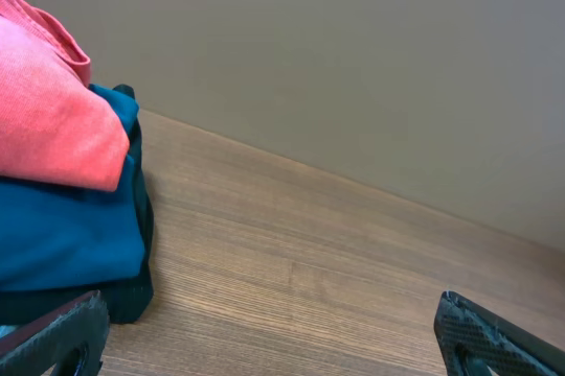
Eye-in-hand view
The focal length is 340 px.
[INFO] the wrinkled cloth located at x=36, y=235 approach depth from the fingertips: 0.08 m
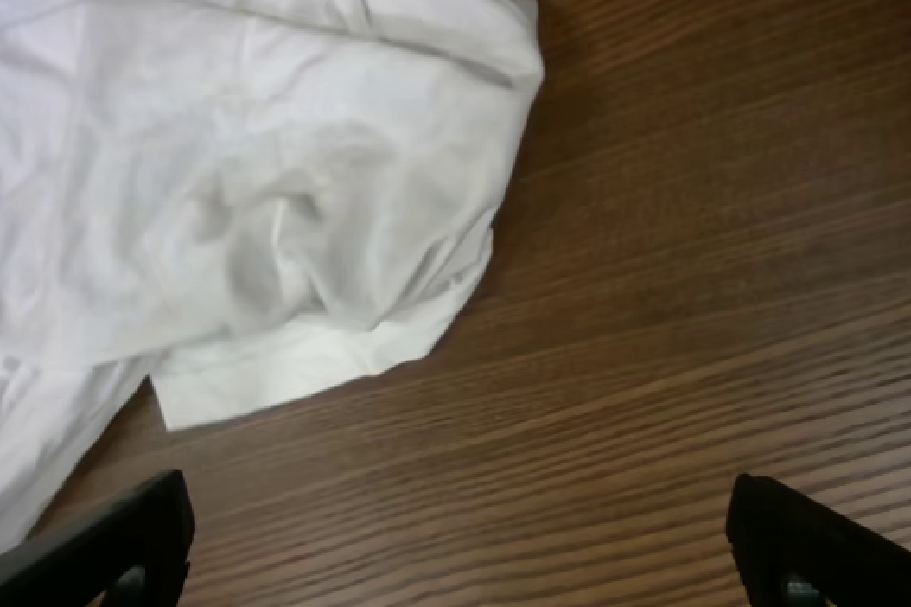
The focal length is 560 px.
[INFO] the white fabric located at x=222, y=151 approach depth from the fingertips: 0.16 m
